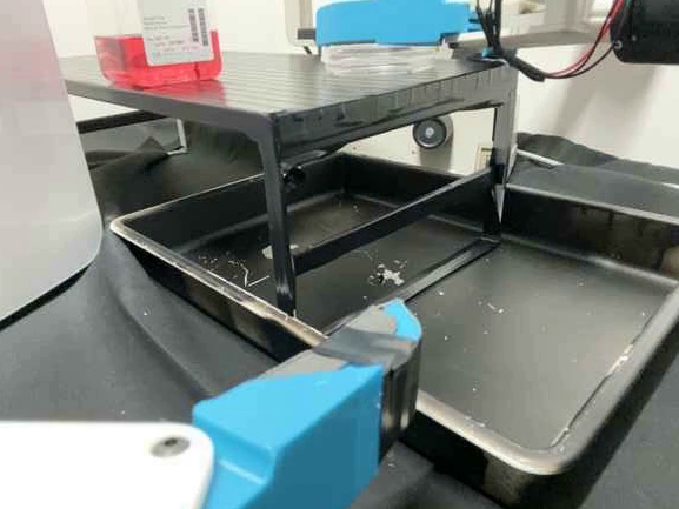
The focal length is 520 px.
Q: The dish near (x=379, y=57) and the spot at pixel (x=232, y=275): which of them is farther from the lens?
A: the spot at pixel (x=232, y=275)
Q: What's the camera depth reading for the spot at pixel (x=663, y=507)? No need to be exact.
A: 23 centimeters
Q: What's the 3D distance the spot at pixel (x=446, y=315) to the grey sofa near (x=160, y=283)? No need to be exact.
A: grey sofa not visible
